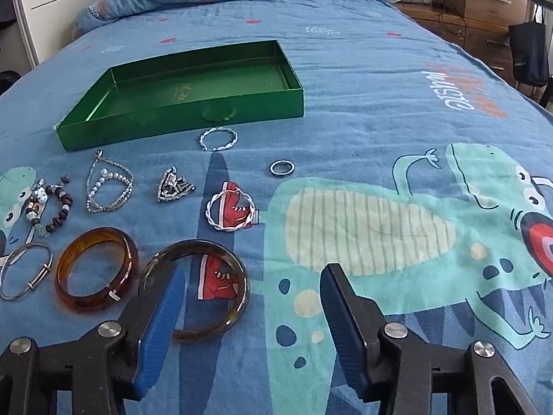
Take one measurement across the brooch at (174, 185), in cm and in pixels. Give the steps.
Real span: about 3.2 cm
Edge pixels: (158, 202), (183, 177)
Span in pixels = sqrt((183 - 158)^2 + (202 - 177)^2) = 35 px
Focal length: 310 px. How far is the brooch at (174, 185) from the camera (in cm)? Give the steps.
Depth = focal length * real span / span in pixels = 310 * 3.2 / 35 = 28.3 cm
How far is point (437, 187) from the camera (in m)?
0.242
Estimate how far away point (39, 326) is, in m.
0.184
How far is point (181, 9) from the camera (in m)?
1.218
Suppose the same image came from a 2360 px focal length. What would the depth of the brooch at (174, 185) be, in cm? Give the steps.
Depth = focal length * real span / span in pixels = 2360 * 3.2 / 35 = 215.8 cm
